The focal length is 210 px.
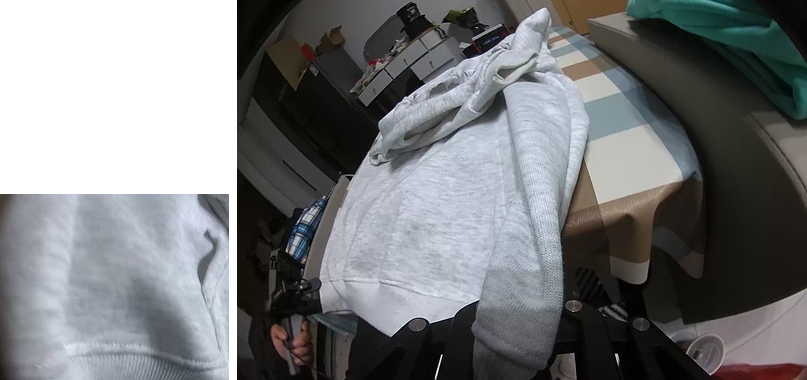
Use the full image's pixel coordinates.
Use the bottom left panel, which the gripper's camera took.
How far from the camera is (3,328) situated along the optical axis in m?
0.072

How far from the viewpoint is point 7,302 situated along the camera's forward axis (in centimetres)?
7.4

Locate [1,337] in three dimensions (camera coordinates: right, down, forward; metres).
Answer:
(-0.045, 0.017, 0.071)

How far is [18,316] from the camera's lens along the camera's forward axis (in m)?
0.073

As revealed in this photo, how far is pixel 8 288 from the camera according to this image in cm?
7.5

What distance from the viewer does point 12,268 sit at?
3.03 inches

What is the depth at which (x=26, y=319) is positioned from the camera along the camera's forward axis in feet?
0.241

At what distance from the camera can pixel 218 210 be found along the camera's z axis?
23.1cm

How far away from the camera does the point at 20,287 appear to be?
0.249 feet

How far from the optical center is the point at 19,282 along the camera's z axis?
0.076 m

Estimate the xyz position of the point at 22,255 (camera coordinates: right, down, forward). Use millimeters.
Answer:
(-37, -14, 79)
